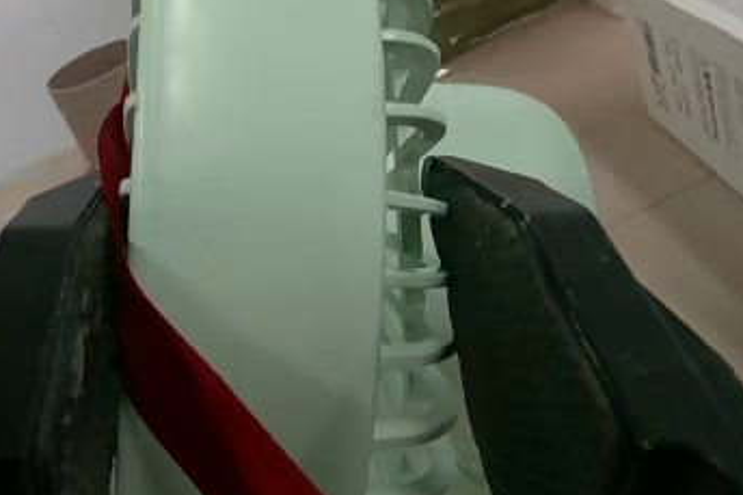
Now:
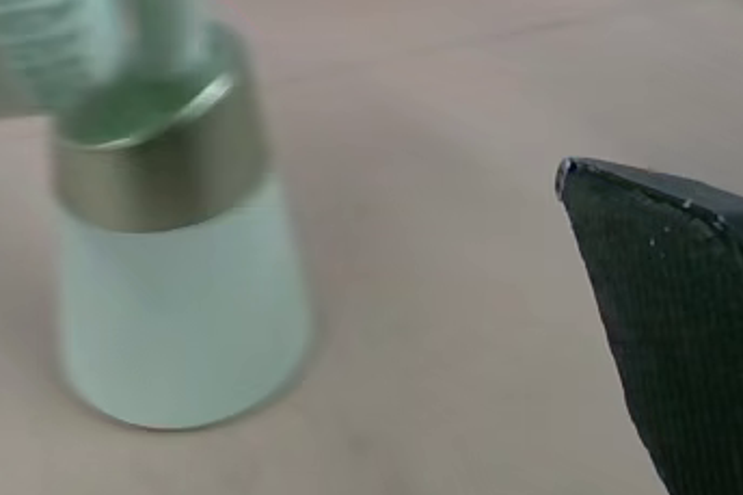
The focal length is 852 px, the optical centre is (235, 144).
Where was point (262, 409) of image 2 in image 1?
out of view
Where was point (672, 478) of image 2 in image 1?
on the gripper
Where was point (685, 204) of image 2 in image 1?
on the gripper
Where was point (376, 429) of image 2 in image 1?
out of view
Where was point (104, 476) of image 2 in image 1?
out of view
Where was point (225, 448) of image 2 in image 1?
out of view
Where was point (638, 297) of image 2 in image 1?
on the gripper
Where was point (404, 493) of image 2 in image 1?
out of view
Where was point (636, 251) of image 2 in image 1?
on the gripper
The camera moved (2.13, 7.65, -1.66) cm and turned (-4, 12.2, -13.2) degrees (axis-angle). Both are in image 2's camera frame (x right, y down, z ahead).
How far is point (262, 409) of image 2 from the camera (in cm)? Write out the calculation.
Same point in image 1: out of view, so can't triangulate
Depth ≈ 24.8 cm
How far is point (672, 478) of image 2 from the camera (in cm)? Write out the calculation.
Same point in image 1: it moves with the camera, so can't triangulate
Depth ≈ 8.0 cm
